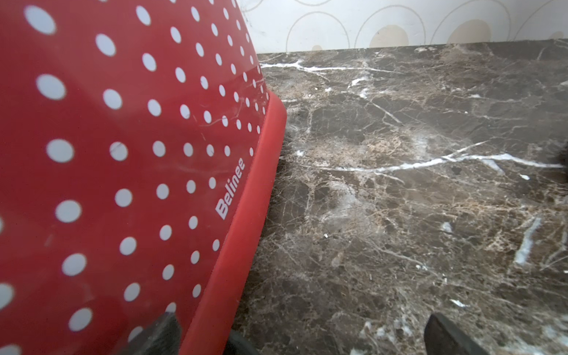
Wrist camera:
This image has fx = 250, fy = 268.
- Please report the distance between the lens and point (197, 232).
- 12.9 centimetres.
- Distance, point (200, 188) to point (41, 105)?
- I get 6.7 centimetres.
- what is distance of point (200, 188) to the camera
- 13.2 centimetres or so.
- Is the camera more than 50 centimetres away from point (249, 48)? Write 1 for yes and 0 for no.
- 0
